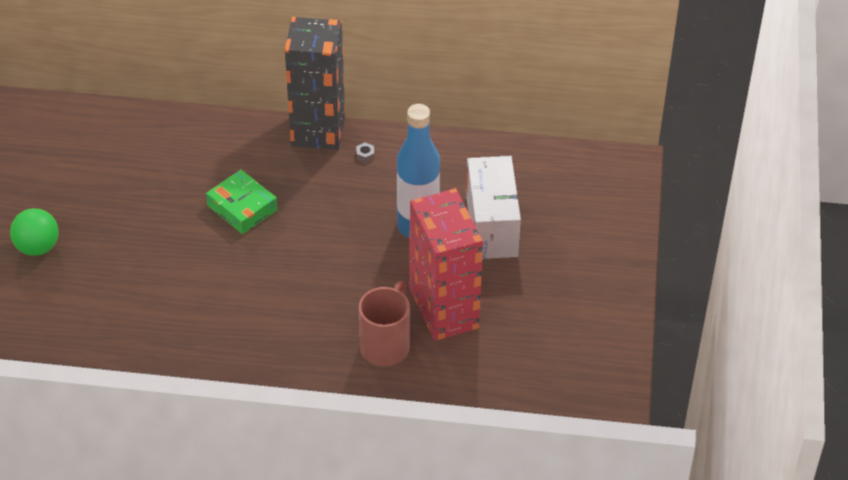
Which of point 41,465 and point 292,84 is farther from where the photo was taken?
point 292,84

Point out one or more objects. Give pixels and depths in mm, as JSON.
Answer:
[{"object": "mug", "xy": [385, 325], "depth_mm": 2524}]

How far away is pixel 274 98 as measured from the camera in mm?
3316

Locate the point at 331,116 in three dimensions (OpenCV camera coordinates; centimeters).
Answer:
(-13.6, -18.2, 279.9)

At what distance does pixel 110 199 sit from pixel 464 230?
0.59 m

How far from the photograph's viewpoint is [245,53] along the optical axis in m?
3.24

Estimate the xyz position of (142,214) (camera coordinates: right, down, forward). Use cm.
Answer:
(-41.0, -3.7, 276.6)

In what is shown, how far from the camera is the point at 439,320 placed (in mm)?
2587

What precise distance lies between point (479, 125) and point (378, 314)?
2.555ft

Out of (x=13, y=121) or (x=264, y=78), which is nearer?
(x=13, y=121)

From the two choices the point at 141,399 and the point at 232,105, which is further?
the point at 232,105

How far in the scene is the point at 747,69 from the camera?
13.472 ft

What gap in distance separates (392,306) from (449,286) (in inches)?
3.83

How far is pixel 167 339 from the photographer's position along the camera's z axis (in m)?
2.62

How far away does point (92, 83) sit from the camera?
3.34m

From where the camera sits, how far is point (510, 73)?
10.504 ft

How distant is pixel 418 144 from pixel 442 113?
0.69 meters

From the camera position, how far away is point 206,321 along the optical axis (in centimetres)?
263.8
